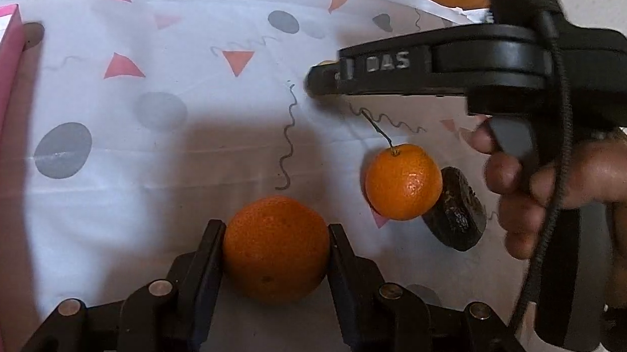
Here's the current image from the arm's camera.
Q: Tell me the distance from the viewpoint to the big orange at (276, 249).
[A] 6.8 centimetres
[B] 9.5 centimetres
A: [B]
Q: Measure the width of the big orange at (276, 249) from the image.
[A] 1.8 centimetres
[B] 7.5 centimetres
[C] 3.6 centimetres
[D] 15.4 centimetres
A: [C]
